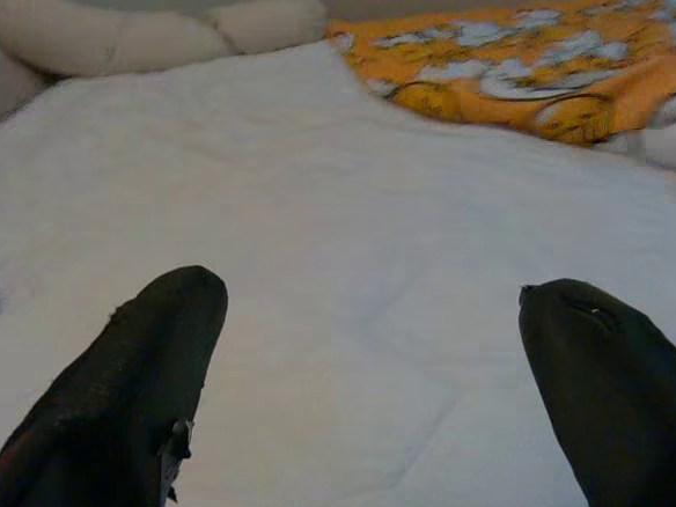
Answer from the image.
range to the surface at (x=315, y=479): 0.293 metres
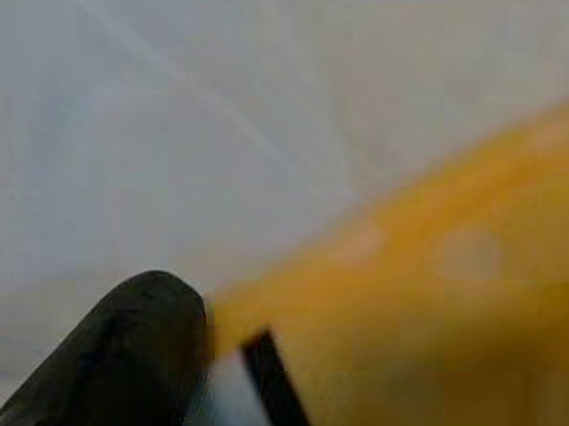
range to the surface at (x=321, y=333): 0.102 metres
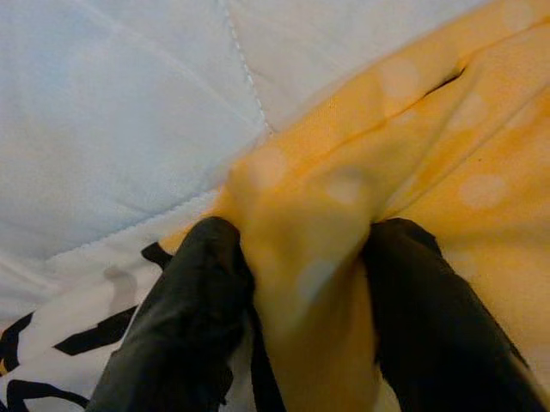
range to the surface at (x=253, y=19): 0.096 metres
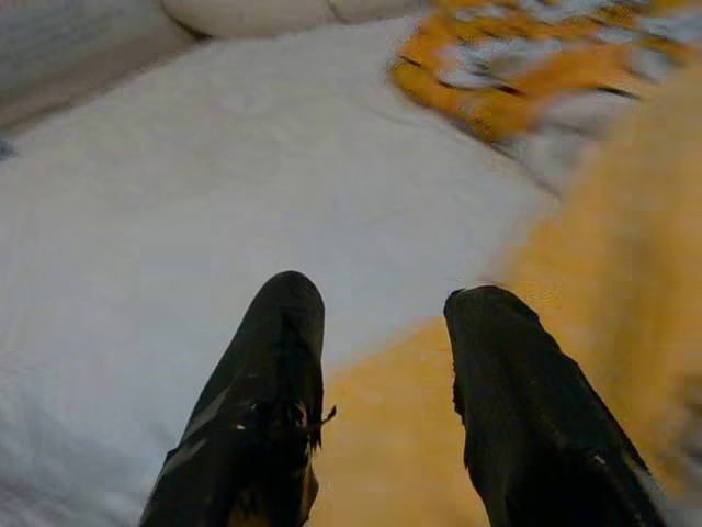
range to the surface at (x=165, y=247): 0.460 metres
